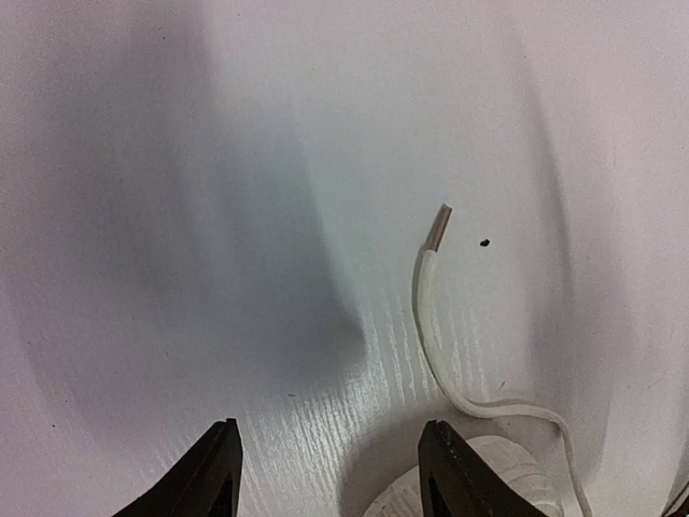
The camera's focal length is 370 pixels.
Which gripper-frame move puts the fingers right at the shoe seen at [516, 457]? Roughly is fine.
You'd move 0.08 m right, 0.05 m down and 0.02 m forward.
